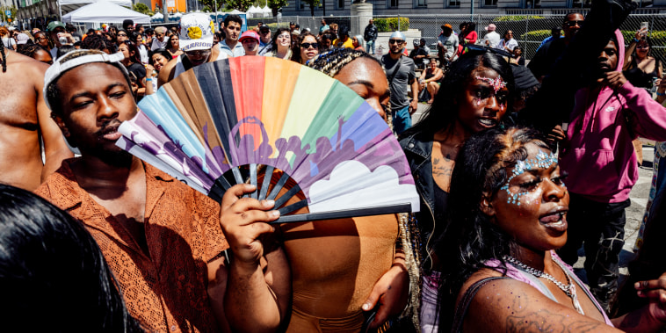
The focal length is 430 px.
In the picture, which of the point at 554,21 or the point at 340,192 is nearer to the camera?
the point at 340,192

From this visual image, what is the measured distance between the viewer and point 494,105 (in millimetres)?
2369

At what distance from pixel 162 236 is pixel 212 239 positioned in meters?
0.17

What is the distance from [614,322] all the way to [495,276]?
0.73 meters

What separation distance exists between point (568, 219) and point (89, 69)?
3377 mm

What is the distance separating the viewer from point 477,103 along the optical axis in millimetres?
2391

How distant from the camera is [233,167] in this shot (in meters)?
1.51

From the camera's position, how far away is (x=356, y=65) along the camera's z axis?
81.6 inches

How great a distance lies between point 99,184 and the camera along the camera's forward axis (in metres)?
1.67

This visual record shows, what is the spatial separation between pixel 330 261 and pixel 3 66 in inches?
97.2

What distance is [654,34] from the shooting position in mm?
13617

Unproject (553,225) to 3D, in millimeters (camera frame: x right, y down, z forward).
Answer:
(825, 220, 1617)

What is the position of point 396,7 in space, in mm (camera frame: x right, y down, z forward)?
(5238, -13076, 35625)

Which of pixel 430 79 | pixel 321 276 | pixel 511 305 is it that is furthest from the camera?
pixel 430 79

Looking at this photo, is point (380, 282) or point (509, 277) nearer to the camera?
point (509, 277)

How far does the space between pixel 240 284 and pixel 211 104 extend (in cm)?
62

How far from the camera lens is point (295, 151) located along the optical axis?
155 centimetres

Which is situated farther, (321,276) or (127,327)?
(321,276)

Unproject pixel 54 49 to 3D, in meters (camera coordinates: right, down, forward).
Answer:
(-7.25, -3.05, 11.30)

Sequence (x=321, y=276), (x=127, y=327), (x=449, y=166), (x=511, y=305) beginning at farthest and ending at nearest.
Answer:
(x=449, y=166) → (x=321, y=276) → (x=511, y=305) → (x=127, y=327)

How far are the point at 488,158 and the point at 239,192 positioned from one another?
974 mm

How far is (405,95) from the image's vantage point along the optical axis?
691 centimetres

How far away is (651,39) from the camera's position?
13.2 meters
